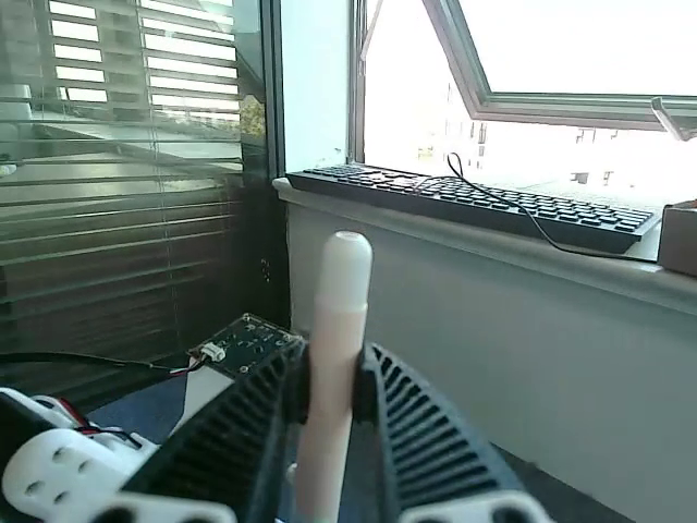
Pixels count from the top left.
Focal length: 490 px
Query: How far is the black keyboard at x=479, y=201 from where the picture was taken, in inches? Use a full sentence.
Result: The camera is separated from the black keyboard at x=479, y=201 by 20.2 in.
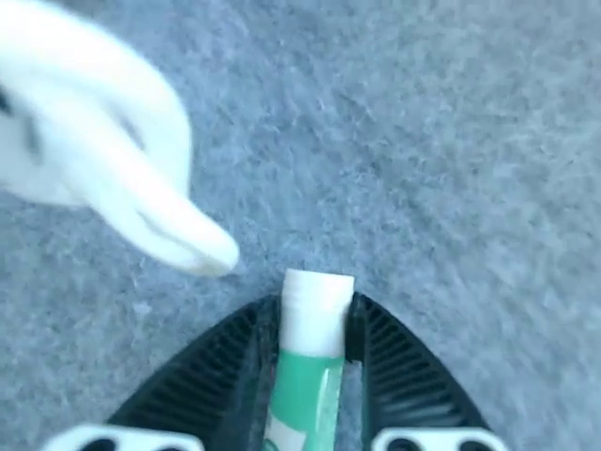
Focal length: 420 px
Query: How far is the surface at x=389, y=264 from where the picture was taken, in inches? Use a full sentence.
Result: The camera is separated from the surface at x=389, y=264 by 5.1 in.
